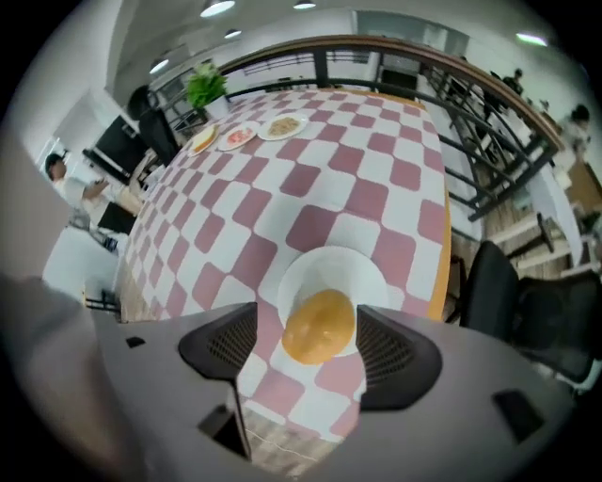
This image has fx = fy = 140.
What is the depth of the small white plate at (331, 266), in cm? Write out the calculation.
Real size ≈ 15.4 cm
Edge pixels: (277, 292), (381, 272)
Size in the image = √((381 - 277)² + (292 - 272)²) = 106 px
Depth = focal length · real size / size in the image = 140 · 15.4 / 106 = 20.3 cm
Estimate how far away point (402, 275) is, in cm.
18.2
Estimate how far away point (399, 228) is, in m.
0.206
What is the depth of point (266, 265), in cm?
22.6
